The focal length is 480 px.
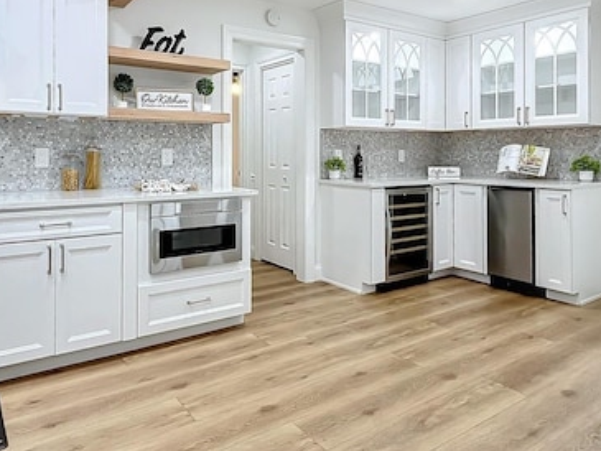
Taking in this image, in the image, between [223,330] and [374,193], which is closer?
[223,330]

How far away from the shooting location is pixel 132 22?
325 centimetres

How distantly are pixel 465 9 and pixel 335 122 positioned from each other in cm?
156

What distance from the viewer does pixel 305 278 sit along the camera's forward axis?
450cm

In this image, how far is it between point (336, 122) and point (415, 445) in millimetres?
2804

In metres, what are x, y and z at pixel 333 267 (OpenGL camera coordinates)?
(0.28, -0.36, -4.45)

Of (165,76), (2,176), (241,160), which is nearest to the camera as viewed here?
(2,176)

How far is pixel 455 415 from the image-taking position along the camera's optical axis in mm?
2286

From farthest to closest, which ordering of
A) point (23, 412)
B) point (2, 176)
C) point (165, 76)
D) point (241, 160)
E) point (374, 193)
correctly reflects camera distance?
1. point (241, 160)
2. point (374, 193)
3. point (165, 76)
4. point (2, 176)
5. point (23, 412)

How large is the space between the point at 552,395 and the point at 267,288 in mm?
2345

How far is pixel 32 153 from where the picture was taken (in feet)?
9.64

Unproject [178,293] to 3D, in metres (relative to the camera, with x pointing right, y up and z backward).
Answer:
(-0.76, -0.41, -3.01)

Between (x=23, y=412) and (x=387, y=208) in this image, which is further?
(x=387, y=208)

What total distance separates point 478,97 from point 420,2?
1085 mm

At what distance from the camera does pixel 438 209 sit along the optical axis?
14.9 ft

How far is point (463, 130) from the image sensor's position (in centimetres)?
493

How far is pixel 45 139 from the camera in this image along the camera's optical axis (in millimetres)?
2972

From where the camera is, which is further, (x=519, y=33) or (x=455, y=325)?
(x=519, y=33)

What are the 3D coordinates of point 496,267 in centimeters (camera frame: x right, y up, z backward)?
(168, -34, -438)

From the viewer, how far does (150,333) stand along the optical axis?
2.91 m

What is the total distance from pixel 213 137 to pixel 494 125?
258 centimetres

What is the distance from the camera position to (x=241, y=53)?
5215 millimetres

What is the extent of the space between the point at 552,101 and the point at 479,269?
155 cm
